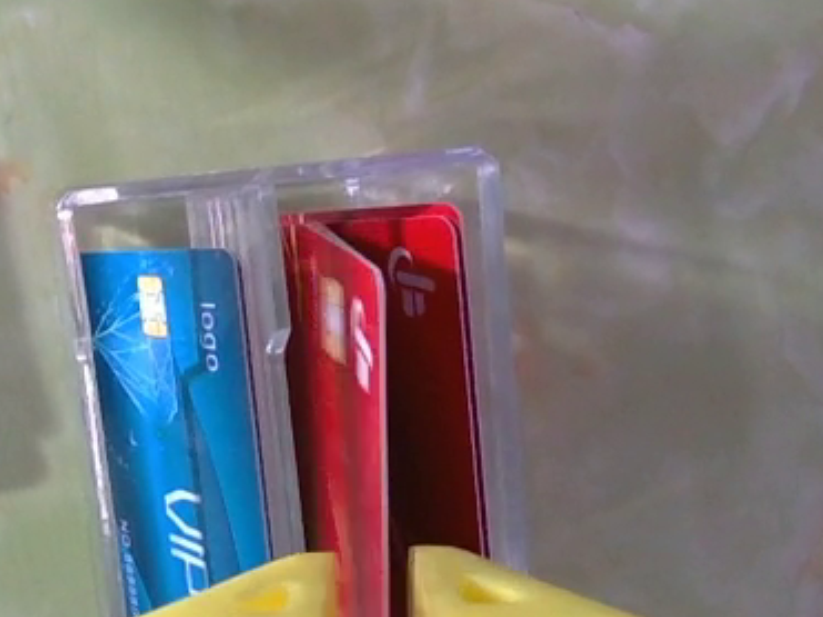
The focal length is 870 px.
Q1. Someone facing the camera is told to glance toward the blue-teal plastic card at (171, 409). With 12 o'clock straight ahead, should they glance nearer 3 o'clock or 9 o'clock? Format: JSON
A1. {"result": "3 o'clock"}

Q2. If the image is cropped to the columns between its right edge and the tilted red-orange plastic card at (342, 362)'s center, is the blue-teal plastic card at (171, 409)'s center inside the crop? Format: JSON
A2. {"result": "no"}

